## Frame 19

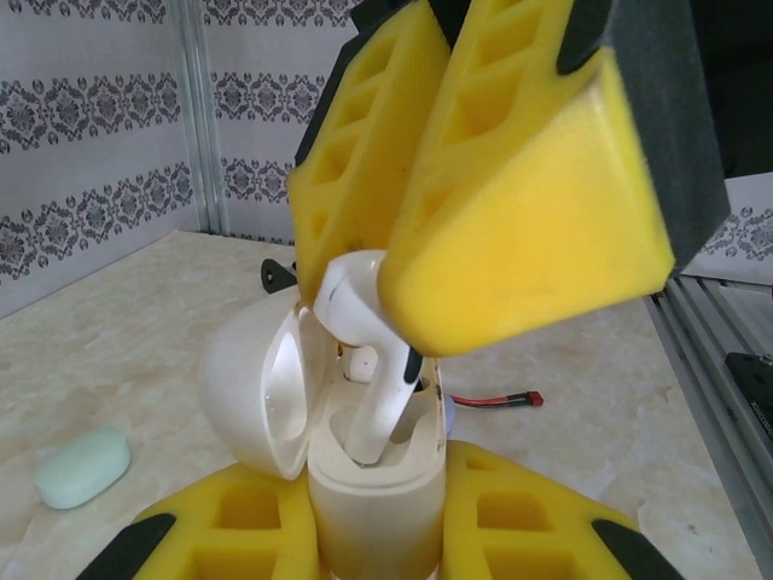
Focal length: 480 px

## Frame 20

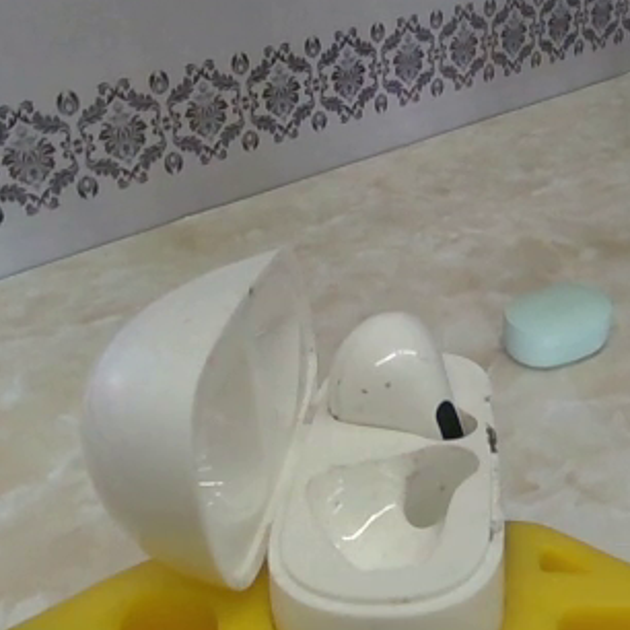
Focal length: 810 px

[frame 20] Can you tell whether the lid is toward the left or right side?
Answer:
Left
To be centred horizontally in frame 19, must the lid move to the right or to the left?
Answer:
Right
